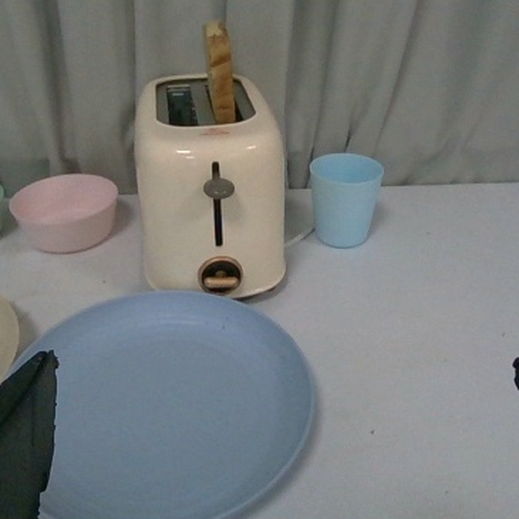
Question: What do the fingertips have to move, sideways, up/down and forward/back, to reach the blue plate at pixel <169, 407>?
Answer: 4.6 cm left, 25.9 cm down and 22.4 cm forward

